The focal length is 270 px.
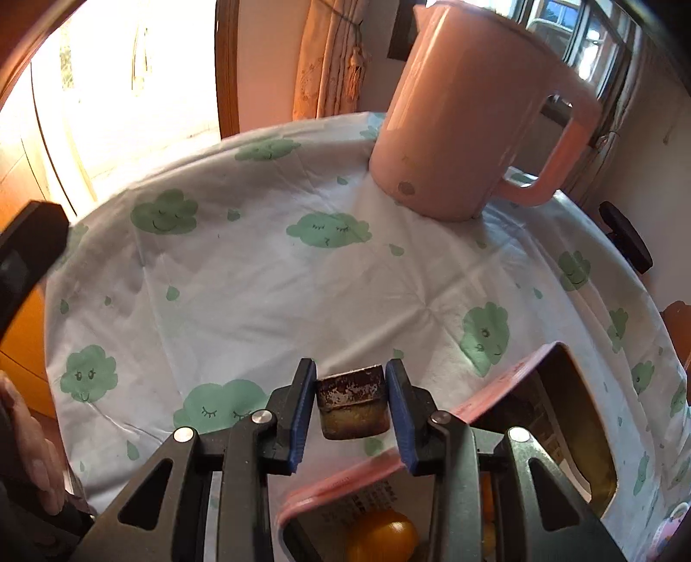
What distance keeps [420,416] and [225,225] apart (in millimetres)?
201

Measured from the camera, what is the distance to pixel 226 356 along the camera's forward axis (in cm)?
14.8

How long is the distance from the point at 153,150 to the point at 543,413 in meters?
2.980

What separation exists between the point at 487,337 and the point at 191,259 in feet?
0.772

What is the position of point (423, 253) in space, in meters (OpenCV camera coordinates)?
(0.064, -0.038, 0.215)

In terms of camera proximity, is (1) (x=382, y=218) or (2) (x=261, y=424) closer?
(2) (x=261, y=424)

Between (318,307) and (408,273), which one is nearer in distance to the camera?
(318,307)

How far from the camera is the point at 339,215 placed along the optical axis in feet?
0.746

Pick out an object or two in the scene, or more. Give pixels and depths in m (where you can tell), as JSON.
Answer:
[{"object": "orange fruit", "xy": [382, 538]}, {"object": "pink box", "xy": [488, 389]}, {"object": "cloud-print tablecloth", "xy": [242, 285], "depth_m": 0.177}, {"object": "tall pink kettle", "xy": [470, 117], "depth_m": 0.164}]

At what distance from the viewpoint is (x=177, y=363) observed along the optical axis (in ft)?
0.457

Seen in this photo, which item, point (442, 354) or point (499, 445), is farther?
point (442, 354)

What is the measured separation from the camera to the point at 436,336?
17.5 centimetres

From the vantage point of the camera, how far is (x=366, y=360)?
0.159 metres

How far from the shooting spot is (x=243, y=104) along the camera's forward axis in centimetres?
63.2

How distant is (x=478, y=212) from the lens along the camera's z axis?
253 millimetres

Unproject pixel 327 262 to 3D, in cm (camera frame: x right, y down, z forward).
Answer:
(-1.6, -2.6, 19.7)

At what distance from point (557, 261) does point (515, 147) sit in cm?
13.6

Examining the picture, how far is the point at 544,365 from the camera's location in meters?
0.152
